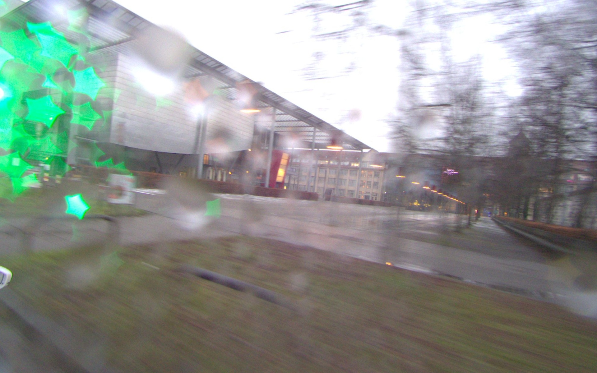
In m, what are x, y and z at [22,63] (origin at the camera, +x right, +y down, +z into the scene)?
(-4.60, -2.10, 5.09)

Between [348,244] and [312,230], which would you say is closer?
[348,244]

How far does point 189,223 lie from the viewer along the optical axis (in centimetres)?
987

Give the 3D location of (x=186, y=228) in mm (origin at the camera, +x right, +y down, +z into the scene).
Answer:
(-3256, 919, 8801)

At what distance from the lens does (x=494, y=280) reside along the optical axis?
6.61 m

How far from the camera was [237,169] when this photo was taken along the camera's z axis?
194 feet

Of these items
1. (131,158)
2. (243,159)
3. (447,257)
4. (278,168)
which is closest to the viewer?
(447,257)

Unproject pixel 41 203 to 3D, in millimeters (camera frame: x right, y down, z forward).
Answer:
(-8541, 282, 10155)

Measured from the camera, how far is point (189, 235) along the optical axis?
25.4 ft

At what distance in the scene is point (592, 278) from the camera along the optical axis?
7.89m

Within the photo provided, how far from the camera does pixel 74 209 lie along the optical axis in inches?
377

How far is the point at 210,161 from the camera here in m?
65.9

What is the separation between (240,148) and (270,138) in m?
7.09

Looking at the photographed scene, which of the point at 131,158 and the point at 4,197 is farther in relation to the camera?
the point at 131,158

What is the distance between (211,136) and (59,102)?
18.3 meters

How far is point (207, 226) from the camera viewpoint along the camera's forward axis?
960 centimetres

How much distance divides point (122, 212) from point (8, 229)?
11.3 ft

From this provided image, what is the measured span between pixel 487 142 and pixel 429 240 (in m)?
3.83

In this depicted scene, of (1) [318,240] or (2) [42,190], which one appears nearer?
(1) [318,240]

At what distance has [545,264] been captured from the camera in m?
9.17

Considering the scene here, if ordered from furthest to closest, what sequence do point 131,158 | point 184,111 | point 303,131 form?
point 131,158
point 184,111
point 303,131

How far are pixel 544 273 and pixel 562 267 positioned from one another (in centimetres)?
163

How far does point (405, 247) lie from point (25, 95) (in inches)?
1937
